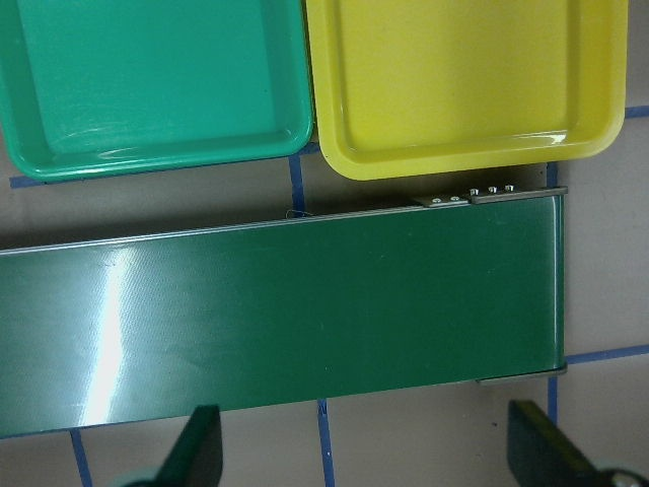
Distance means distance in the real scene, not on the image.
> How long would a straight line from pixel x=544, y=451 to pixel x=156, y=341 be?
12.7 inches.
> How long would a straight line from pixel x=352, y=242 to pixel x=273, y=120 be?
5.2 inches.
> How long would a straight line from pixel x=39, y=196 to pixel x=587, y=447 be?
23.7 inches.
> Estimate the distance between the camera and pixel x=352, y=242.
14.6 inches.
